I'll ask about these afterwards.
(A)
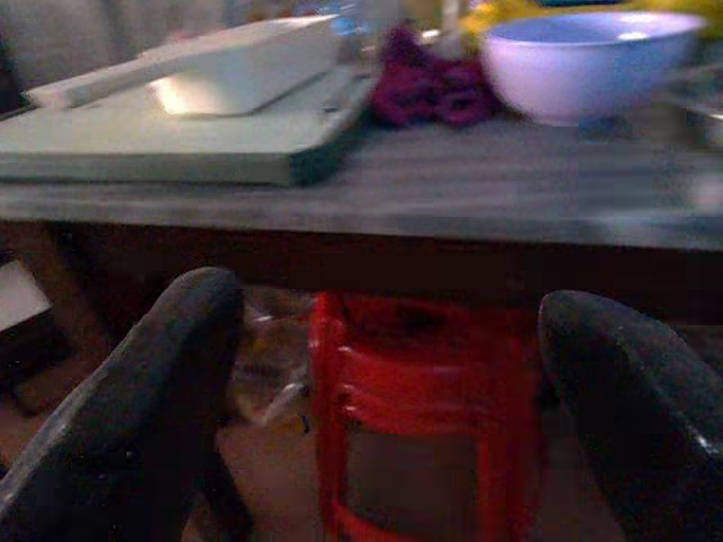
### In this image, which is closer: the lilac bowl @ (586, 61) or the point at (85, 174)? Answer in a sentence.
For the lilac bowl @ (586, 61) versus the point at (85, 174), closer to the camera is the lilac bowl @ (586, 61).

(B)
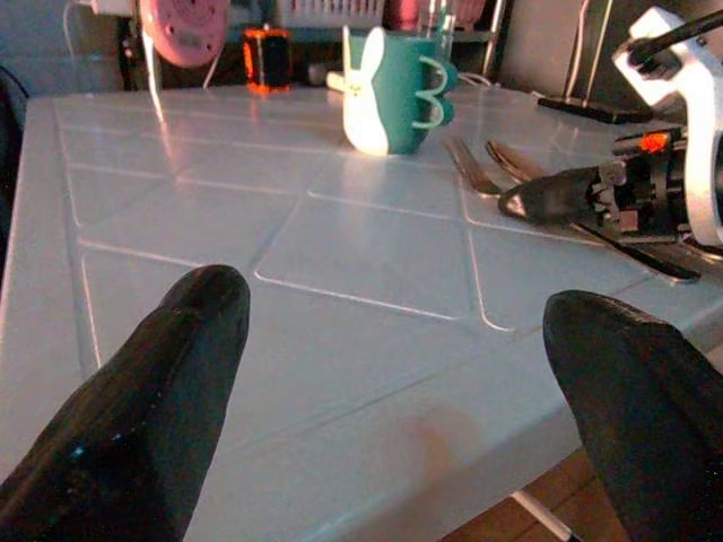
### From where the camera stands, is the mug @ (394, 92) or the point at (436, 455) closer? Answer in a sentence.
Looking at the mug @ (394, 92) and the point at (436, 455), what sits nearer the lens is the point at (436, 455).

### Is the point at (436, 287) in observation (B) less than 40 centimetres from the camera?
Yep

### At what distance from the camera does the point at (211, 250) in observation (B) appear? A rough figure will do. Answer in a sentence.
The distance between the lens and the point at (211, 250) in observation (B) is 25 centimetres.

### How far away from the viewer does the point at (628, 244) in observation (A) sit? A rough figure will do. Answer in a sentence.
The depth of the point at (628, 244) in observation (A) is 23 centimetres.

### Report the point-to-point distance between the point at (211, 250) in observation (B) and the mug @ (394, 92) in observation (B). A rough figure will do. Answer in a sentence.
The actual distance between the point at (211, 250) in observation (B) and the mug @ (394, 92) in observation (B) is close to 21 centimetres.

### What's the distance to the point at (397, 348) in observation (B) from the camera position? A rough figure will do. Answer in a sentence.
The point at (397, 348) in observation (B) lies at roughly 18 centimetres from the camera.

